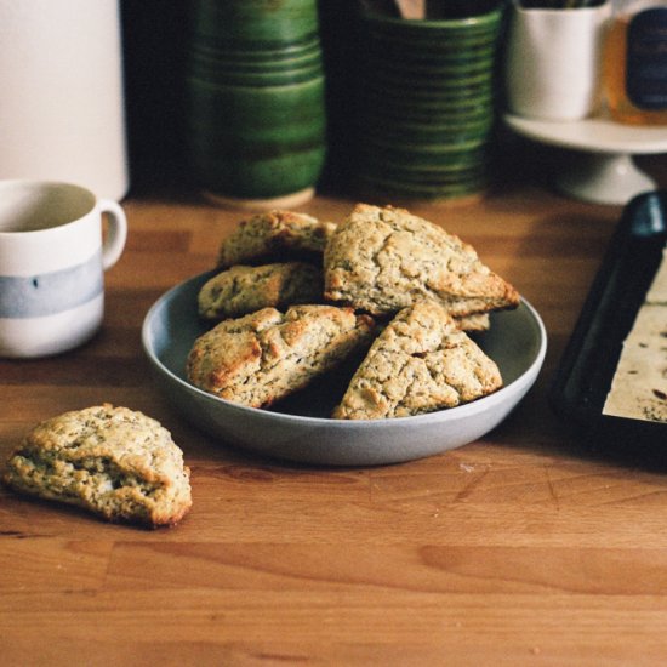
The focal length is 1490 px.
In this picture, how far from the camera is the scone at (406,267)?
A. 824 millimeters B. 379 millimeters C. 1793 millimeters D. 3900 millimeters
A
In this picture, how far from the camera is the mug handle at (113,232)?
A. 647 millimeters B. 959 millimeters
B
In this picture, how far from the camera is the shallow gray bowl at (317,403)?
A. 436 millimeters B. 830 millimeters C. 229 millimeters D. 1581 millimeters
B
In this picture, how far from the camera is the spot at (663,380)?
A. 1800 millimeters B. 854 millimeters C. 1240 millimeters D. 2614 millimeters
B
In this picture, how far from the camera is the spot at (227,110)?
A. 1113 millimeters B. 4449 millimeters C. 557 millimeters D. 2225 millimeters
A
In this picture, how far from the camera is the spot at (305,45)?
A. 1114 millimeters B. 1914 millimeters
A
